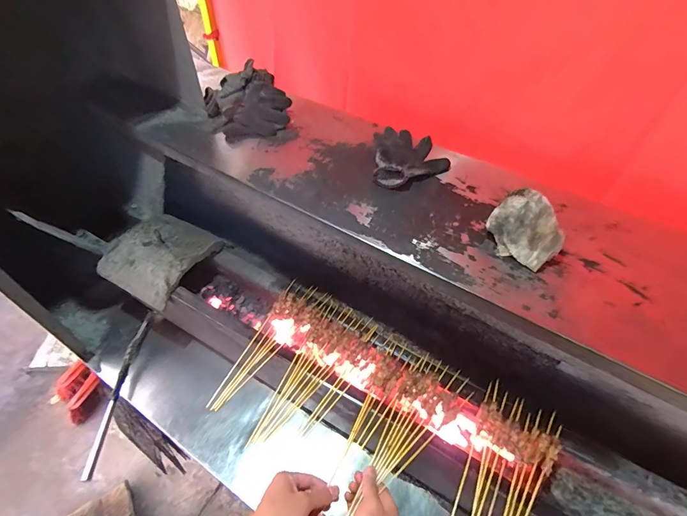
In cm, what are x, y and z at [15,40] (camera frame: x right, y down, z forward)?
(-57.3, -37.9, 64.2)

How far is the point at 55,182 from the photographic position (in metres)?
1.113

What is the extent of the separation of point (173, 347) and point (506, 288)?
2.579 feet

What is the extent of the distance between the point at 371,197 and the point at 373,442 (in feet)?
1.397

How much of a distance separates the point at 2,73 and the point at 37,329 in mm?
1549

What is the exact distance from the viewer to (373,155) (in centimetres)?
75.9

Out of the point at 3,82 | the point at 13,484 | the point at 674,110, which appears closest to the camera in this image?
the point at 3,82

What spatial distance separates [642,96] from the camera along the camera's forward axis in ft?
2.649

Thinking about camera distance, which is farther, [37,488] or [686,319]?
[37,488]

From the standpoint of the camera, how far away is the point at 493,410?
63.5 centimetres

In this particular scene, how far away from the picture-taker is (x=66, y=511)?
1323mm

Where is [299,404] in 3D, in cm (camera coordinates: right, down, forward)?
(-7.8, 25.9, 65.1)

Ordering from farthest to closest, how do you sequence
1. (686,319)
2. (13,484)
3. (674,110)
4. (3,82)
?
(13,484) > (674,110) > (3,82) > (686,319)

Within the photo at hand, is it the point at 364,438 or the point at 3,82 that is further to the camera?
the point at 3,82

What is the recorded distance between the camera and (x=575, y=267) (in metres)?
0.598

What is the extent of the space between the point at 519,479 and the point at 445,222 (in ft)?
1.395

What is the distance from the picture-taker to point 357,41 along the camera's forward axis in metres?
0.995

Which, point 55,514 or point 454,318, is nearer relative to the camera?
point 454,318

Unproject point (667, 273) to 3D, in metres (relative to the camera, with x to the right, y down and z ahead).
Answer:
(0.519, 0.025, 0.590)

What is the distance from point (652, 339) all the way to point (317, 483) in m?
0.524

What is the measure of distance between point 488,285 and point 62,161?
122.3cm

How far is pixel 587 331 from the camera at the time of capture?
1.721ft

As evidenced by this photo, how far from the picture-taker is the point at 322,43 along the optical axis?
40.77 inches
